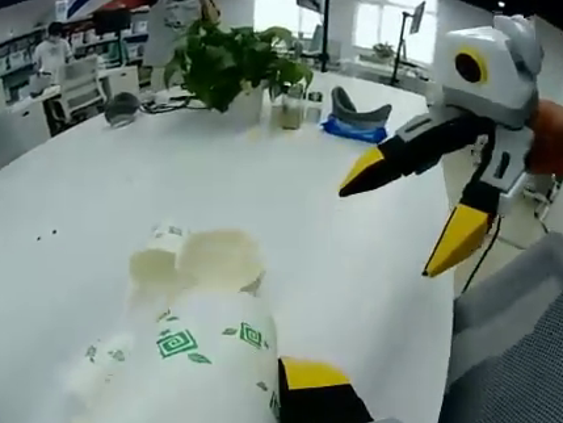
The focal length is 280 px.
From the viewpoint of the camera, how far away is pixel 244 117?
2.527ft

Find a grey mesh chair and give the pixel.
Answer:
[530, 360]

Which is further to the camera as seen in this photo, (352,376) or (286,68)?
(286,68)

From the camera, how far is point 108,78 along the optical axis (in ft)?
7.315

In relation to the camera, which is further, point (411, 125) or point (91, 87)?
point (91, 87)

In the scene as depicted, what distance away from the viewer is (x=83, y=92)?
78.78 inches

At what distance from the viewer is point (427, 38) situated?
3.981 meters

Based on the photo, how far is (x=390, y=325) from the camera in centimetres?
28.6

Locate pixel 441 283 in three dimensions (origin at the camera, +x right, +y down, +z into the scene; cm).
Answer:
(23.0, 9.8, 33.9)

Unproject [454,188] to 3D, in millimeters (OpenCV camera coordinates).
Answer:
(1661, -243, 2277)

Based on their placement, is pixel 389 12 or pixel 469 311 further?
pixel 389 12

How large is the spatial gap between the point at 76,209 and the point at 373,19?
5.742 metres

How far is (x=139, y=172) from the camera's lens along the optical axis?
526 mm

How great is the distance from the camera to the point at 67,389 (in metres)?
0.177

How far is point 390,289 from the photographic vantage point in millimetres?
328

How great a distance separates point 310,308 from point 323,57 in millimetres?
2179

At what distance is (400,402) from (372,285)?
155 mm

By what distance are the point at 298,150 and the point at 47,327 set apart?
1.967ft
